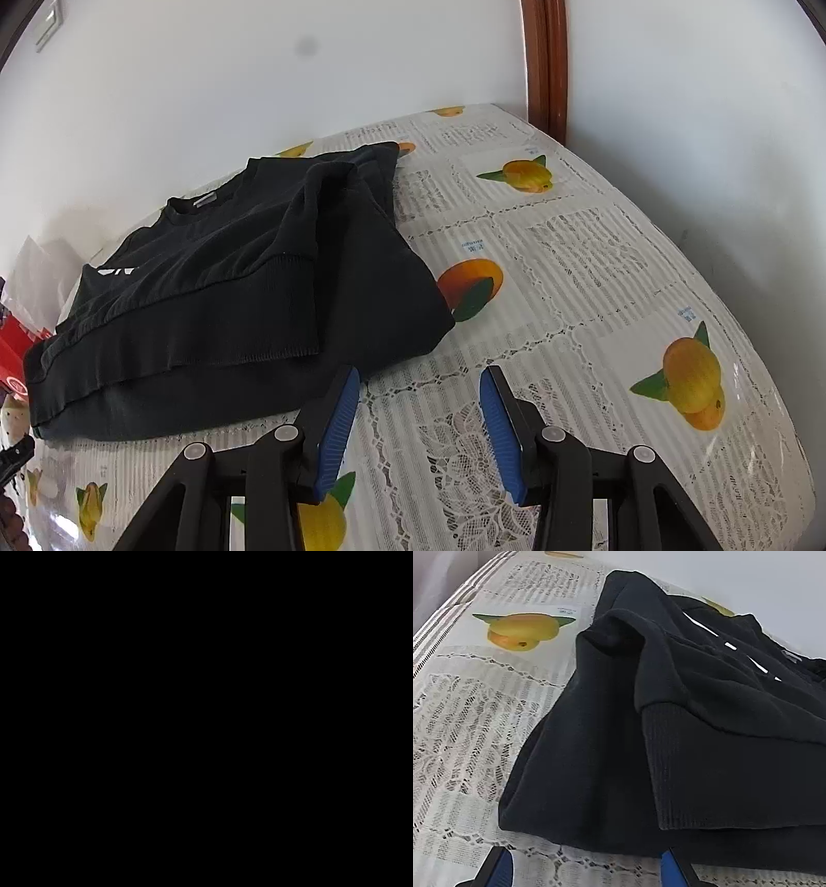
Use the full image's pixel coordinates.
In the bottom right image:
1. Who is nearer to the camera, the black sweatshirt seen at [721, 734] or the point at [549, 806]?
The point at [549, 806]
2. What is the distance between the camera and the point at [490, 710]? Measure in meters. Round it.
About 0.18 meters
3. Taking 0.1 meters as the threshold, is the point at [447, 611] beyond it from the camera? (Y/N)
Y
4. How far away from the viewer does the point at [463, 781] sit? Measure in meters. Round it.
About 0.15 meters
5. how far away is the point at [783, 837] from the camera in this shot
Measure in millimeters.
About 169 millimeters
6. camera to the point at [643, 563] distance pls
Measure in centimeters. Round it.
About 44 centimeters
